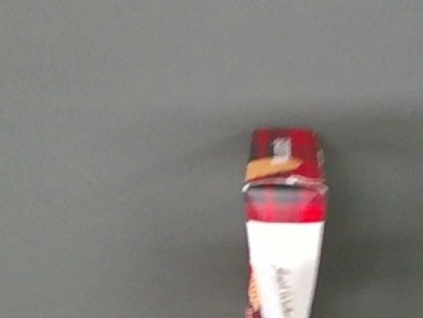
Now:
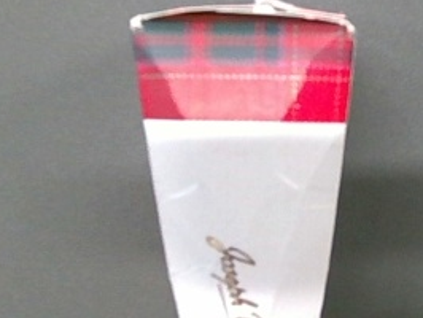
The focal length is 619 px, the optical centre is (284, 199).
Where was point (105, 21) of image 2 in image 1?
[198, 131]
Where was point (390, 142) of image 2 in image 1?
[347, 192]
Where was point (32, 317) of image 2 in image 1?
[154, 281]
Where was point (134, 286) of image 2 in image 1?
[210, 265]
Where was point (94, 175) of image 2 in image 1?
[190, 208]
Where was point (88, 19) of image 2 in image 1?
[189, 130]
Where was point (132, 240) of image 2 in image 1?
[210, 241]
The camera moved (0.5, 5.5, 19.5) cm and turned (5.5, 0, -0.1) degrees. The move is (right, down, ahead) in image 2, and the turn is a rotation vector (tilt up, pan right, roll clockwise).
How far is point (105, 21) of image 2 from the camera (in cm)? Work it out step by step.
In image 1: (198, 131)
Lens distortion: small
Corrected for the turn = (198, 131) rotated by (-5.5, 0, 0.1) degrees = (199, 191)
Parallax in y = 191 - 21 = 170 px
Pixels from centre = 191 - 199 = -8 px
Depth = (focal length · move down - pixels from centre · move ahead) / parallax = (619 · 5.5 - (-8) · 19.5) / 170 = (3404.5 - (-156)) / 170 = 3560.5 / 170 = 20.9 cm
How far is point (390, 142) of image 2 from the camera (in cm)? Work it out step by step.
In image 1: (347, 192)
Lens distortion: small
Corrected for the turn = (347, 192) rotated by (-5.5, 0, 0.1) degrees = (347, 252)
Parallax in y = 252 - 142 = 110 px
Pixels from centre = 252 - 199 = 53 px
Depth = (focal length · move down - pixels from centre · move ahead) / parallax = (619 · 5.5 - 53 · 19.5) / 110 = (3404.5 - 1033.5) / 110 = 2371 / 110 = 21.6 cm
